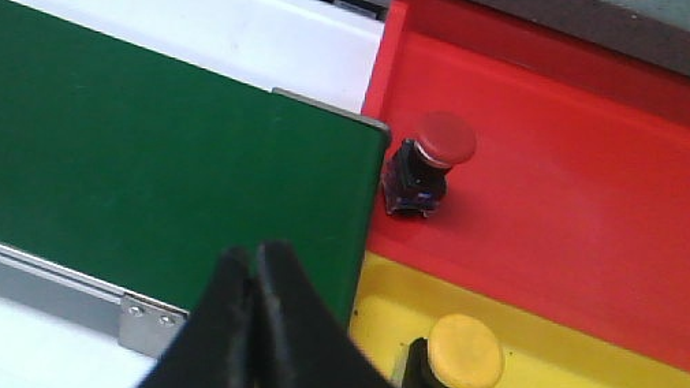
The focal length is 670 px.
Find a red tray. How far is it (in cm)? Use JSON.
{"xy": [562, 222], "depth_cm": 48.6}
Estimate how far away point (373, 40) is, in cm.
56.5
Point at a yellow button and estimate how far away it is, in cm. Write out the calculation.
Location: (465, 354)
Opposite edges: (428, 353), (502, 353)
Size in the image = 502 − 428 = 74 px
Physical size ≈ 3.7 cm
Depth = focal length × physical size / size in the image = 670 × 3.7 / 74 = 33.5 cm
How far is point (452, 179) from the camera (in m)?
0.490
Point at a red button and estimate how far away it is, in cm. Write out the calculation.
Location: (443, 135)
Opposite edges: (433, 112), (458, 163)
Size in the image = √((458 − 433)² + (163 − 112)²) = 57 px
Physical size ≈ 3.6 cm
Depth = focal length × physical size / size in the image = 670 × 3.6 / 57 = 42.3 cm
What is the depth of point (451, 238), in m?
0.458
